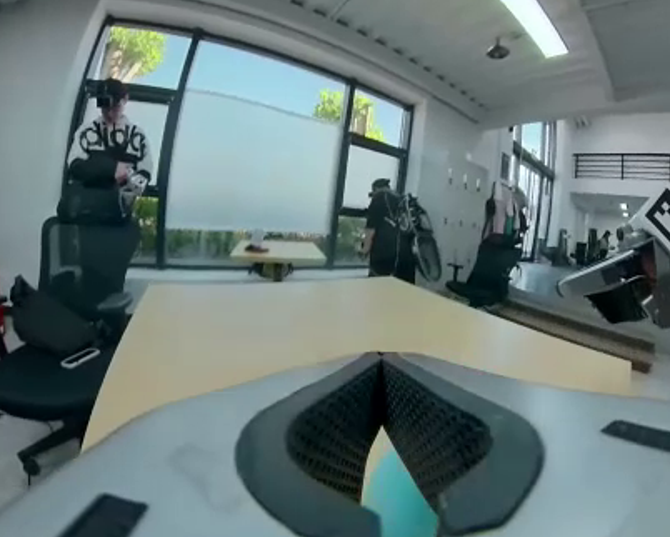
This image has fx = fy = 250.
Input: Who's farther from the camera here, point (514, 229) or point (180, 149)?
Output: point (514, 229)
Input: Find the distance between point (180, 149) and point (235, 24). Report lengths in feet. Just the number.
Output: 4.0
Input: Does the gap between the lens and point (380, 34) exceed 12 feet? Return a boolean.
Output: False
